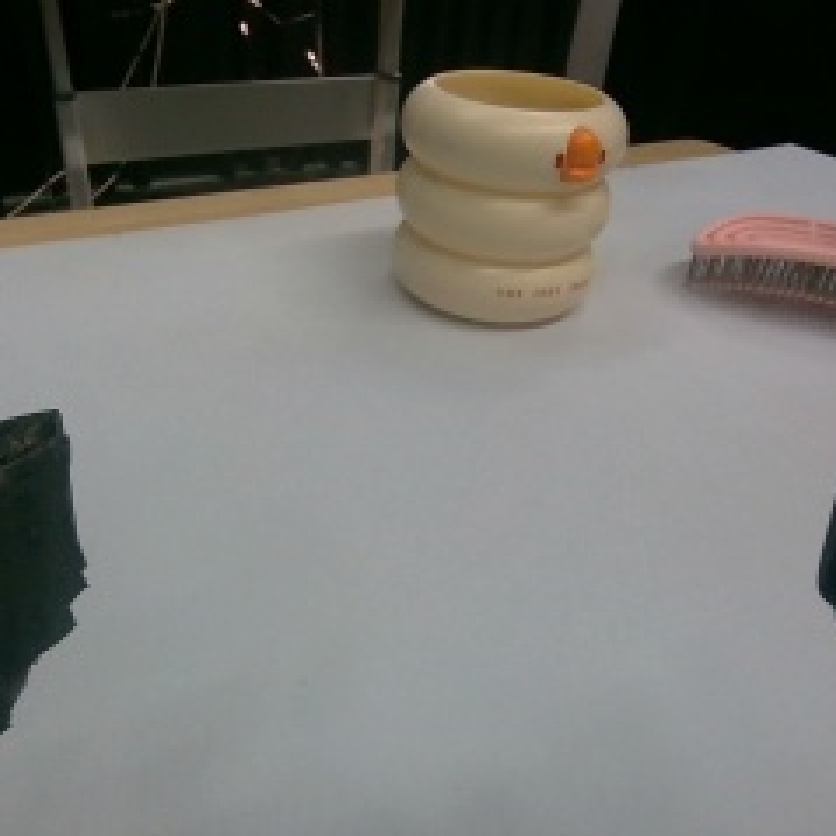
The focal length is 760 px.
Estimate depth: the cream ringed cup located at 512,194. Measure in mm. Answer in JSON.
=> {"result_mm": 327}
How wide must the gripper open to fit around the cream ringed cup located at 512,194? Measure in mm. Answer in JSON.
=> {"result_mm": 98}
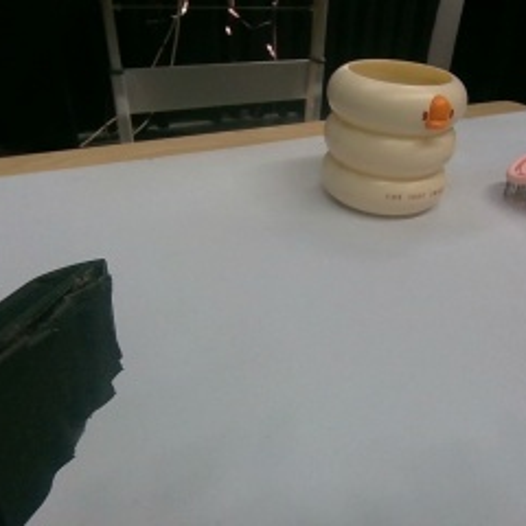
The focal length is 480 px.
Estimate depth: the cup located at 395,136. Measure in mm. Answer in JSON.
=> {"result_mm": 333}
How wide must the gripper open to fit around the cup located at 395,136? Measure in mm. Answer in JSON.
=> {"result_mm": 96}
